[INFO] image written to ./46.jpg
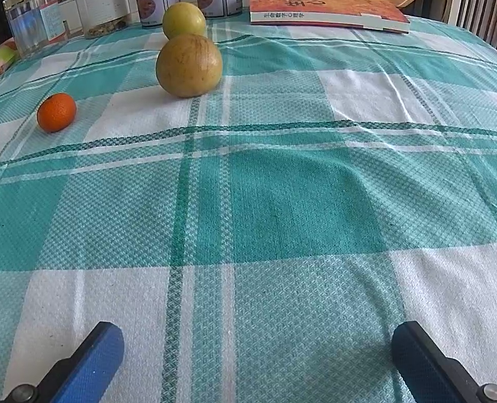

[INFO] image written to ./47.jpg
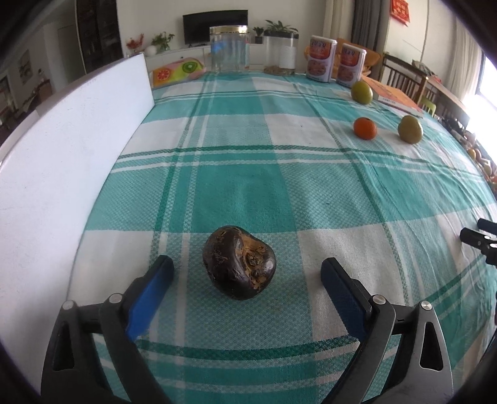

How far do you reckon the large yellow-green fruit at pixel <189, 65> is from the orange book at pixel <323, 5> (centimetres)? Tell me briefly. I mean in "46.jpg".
Close to 25 centimeters.
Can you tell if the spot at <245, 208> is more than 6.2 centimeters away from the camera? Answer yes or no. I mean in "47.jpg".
yes
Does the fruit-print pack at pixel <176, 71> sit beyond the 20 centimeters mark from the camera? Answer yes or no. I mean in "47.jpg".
yes
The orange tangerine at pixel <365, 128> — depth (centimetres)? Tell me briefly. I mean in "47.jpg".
About 20 centimeters.
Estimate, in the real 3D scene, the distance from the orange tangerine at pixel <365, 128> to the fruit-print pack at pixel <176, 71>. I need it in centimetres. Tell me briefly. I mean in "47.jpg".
38 centimeters or so.
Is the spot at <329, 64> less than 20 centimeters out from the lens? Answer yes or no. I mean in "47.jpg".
no
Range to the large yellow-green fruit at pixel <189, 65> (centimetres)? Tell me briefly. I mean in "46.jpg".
Somewhere near 20 centimeters.
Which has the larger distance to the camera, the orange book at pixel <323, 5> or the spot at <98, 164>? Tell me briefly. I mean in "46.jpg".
The farther one is the orange book at pixel <323, 5>.
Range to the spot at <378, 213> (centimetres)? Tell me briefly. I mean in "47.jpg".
About 14 centimeters from the camera.
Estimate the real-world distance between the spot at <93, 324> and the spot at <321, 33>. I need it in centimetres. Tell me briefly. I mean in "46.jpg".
roughly 36 centimeters
